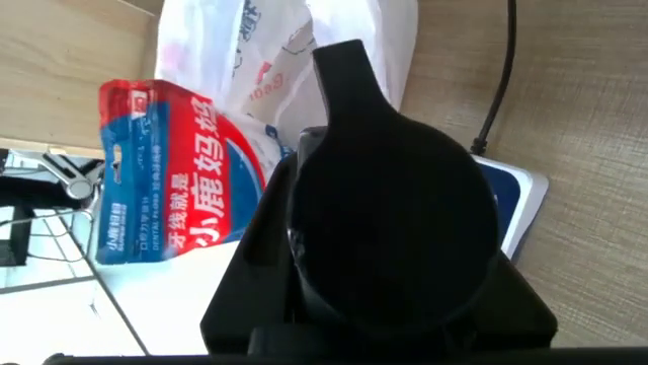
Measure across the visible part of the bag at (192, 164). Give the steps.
True size ≈ 13.6 cm
Endpoints: (190, 251), (194, 94)
Apparent size = √((194 − 190)² + (251 − 94)²) = 157 px
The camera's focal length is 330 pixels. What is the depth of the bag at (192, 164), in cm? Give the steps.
Distance from the camera = focal length × true size / apparent size = 330 × 13.6 / 157 = 28.6 cm
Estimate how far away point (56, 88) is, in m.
0.549
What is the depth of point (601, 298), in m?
0.195
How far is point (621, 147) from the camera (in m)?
0.196
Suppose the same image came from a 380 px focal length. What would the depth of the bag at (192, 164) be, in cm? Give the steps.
Distance from the camera = focal length × true size / apparent size = 380 × 13.6 / 157 = 32.9 cm
